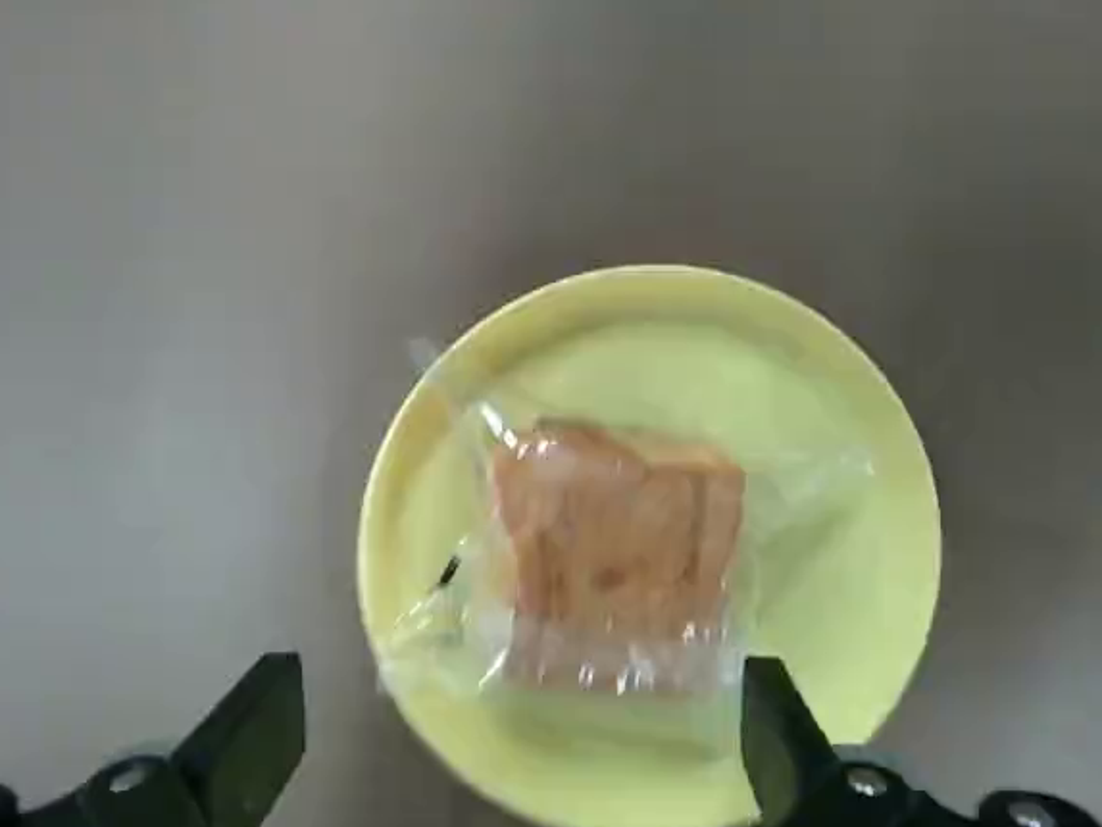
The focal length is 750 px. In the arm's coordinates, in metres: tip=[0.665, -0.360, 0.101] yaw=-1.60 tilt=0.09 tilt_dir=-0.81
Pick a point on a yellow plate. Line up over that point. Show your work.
Yellow plate: pixel (706, 345)
Where the gripper would land: (528, 574)
Offset right in the picture: about 0.060 m
Offset up in the picture: about 0.072 m
Picture right, in the arm's axes = (cos(yaw), sin(yaw)) = (cos(-1.60), sin(-1.60)) = (-0.029, -1.000)
Picture up, in the arm's axes = (-sin(yaw), cos(yaw)) = (1.000, -0.029)
Move = offset right * picture right + offset up * picture up = 0.060 * (-0.029, -1.000) + 0.072 * (1.000, -0.029) = (0.070, -0.062) m
Goal = tip + move = (0.665, -0.360) + (0.070, -0.062) = (0.735, -0.422) m
Distance to move = sqrt(0.070^2 + (-0.062)^2) = 0.094 m
Already lined up (within 0.02 m)? 0.094 >= 0.02, so no
